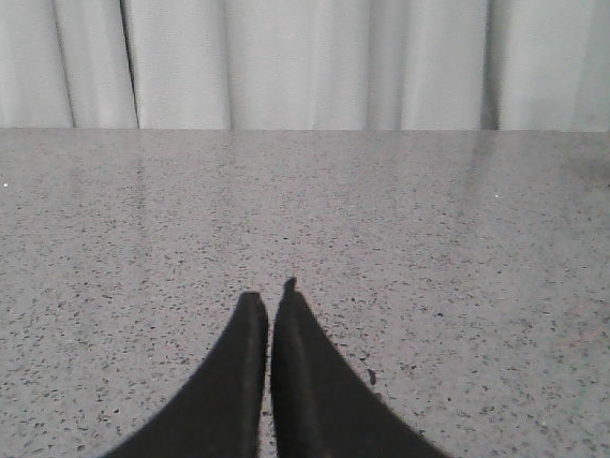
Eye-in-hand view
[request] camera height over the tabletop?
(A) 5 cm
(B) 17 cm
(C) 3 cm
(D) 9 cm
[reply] (B) 17 cm
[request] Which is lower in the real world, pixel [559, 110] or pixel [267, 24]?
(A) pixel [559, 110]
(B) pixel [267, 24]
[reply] (A) pixel [559, 110]
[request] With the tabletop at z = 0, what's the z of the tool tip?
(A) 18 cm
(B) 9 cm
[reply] (B) 9 cm
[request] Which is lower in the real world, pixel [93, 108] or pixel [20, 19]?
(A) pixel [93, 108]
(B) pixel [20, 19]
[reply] (A) pixel [93, 108]
